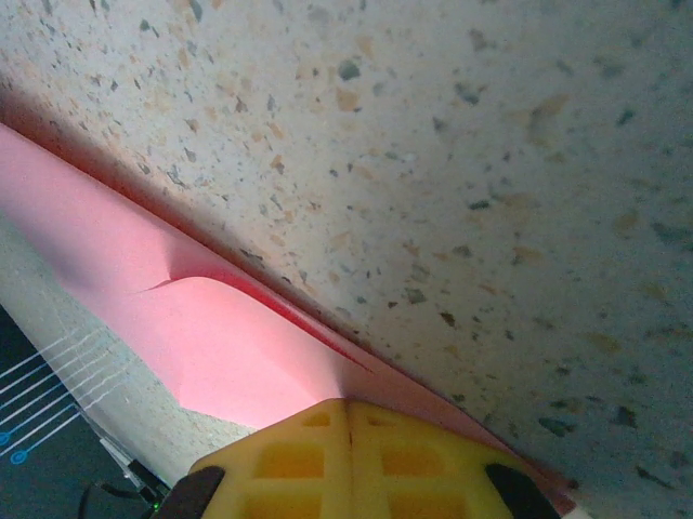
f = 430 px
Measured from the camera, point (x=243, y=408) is 13.4 centimeters away.
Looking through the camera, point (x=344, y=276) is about 7.0 centimeters away.
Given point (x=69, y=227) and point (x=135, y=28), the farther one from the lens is point (x=69, y=227).
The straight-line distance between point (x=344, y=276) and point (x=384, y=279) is 0.8 centimeters.
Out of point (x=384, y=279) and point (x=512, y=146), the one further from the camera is point (x=384, y=279).
